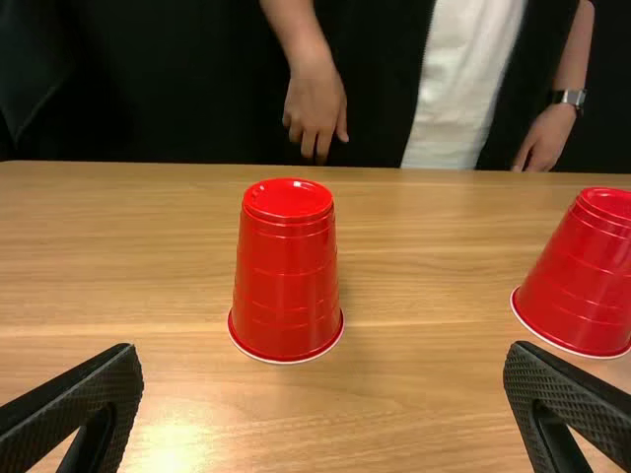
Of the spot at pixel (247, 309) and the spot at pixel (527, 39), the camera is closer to the spot at pixel (247, 309).
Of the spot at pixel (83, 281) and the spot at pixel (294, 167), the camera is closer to the spot at pixel (83, 281).
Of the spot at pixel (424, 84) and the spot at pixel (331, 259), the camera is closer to the spot at pixel (331, 259).
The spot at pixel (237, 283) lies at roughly 10.8 in from the camera.
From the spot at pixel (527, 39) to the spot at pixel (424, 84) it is 6.4 in.
